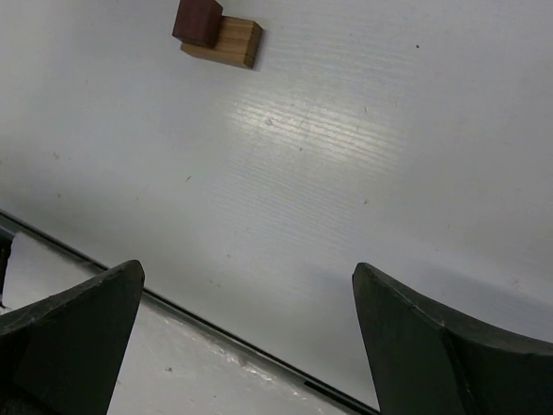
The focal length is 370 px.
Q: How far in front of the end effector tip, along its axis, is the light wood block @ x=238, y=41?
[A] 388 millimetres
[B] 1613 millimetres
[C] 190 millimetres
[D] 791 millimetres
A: [C]
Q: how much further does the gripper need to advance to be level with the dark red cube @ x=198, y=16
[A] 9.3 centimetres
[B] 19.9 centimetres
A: [B]
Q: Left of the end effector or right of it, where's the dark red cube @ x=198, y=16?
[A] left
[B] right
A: [A]
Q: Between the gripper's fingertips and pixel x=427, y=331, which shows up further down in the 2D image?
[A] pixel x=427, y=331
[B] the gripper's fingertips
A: [A]
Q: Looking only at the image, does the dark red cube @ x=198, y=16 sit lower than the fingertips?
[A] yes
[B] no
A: [B]
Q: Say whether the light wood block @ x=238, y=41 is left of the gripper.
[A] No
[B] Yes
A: [B]
